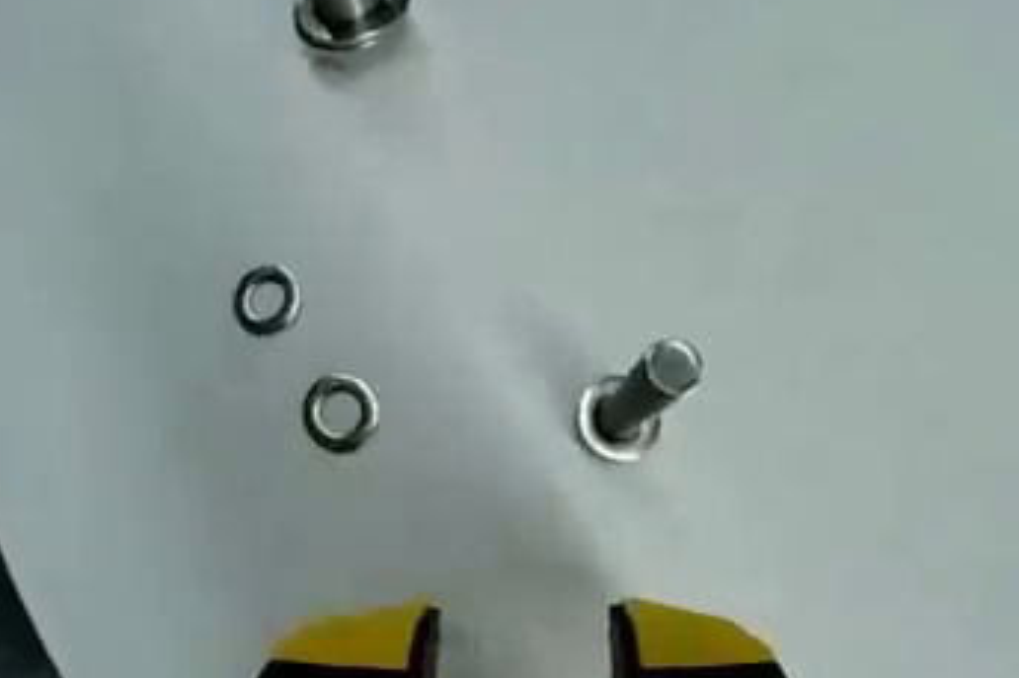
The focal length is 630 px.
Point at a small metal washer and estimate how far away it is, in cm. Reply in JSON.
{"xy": [327, 436], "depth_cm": 14.7}
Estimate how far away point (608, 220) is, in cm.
16.3
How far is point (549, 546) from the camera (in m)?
0.141
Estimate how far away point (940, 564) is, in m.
0.135
